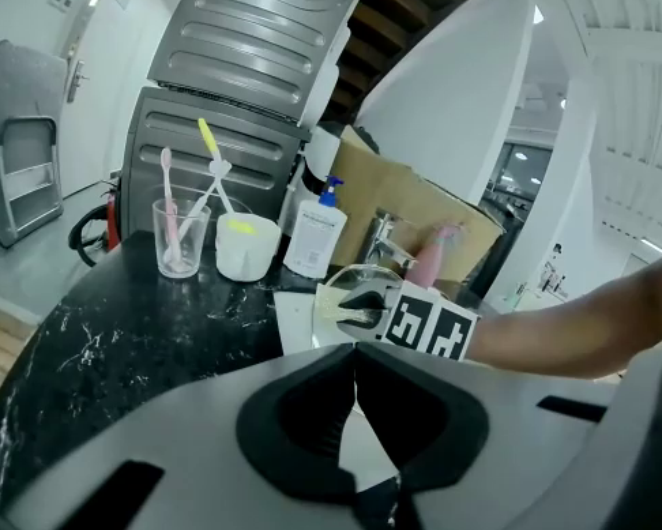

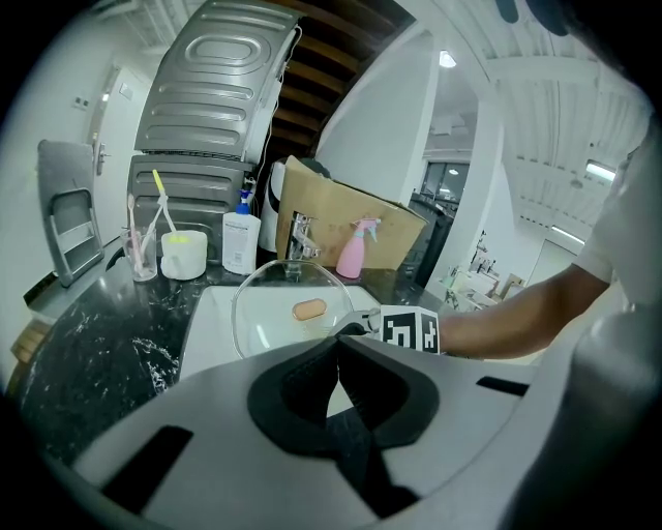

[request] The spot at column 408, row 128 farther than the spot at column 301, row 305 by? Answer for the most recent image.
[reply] 46.8 centimeters.
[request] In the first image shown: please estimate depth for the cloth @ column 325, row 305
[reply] 33.3 centimeters.
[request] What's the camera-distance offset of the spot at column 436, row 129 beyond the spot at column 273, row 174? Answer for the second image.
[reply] 173.9 centimeters.
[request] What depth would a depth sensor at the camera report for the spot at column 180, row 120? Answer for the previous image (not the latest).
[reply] 41.8 centimeters.
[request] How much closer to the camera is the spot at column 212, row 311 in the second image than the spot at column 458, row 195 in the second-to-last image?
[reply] 60.8 centimeters.
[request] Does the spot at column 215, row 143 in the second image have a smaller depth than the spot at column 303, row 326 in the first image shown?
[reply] Nope.
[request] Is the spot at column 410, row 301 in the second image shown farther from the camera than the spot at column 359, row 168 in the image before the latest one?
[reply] Nope.
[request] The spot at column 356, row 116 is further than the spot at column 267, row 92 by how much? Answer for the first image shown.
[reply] 158.7 centimeters.
